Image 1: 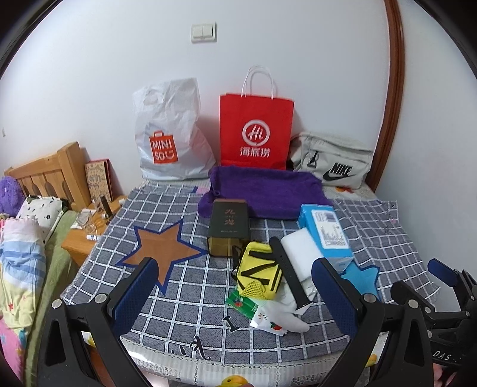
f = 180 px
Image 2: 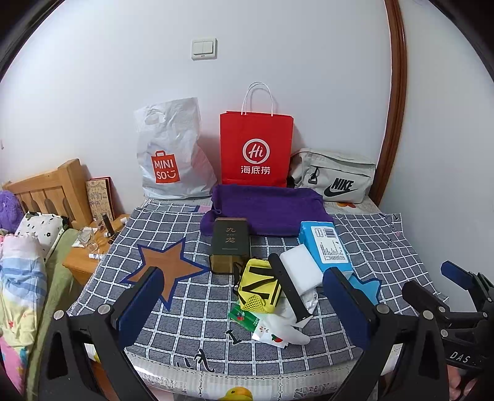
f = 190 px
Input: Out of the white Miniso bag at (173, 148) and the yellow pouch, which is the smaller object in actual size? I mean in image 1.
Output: yellow pouch
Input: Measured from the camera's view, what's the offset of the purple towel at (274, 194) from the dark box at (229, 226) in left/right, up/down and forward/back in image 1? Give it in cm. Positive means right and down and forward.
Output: 12.8, -7.6, 19.5
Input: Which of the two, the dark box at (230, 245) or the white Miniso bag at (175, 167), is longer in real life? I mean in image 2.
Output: white Miniso bag
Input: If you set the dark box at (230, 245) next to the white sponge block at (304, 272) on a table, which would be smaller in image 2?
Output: white sponge block
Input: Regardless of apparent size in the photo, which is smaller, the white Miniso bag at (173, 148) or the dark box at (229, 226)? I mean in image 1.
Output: dark box
